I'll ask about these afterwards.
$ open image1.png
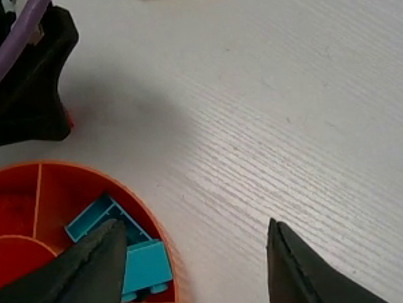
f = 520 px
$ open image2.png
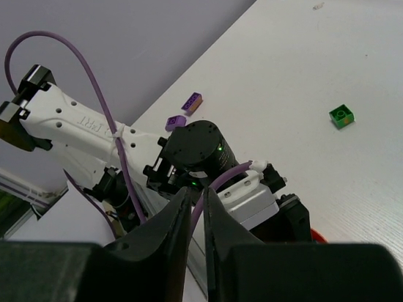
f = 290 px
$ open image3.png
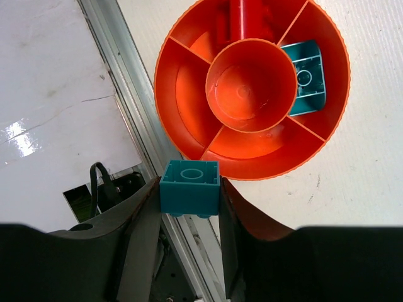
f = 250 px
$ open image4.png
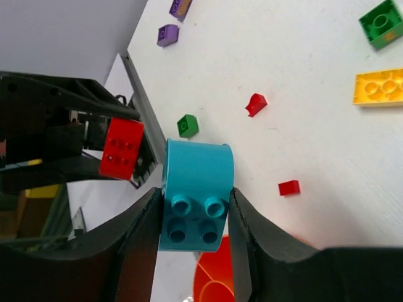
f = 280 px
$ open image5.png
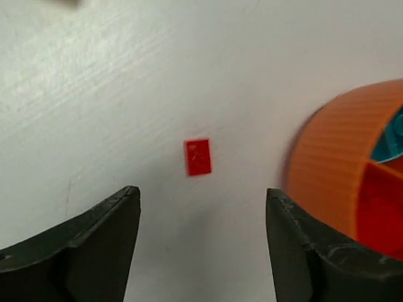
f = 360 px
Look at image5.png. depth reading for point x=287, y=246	10.1 cm
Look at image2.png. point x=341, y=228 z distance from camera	44.0 cm
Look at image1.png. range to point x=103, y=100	39.0 cm
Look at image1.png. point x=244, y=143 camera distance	36.9 cm
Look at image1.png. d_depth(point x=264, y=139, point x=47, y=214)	9.1 cm
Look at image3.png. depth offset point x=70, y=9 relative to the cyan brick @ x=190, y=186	14.6 cm
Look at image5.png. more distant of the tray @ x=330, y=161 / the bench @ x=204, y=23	the bench
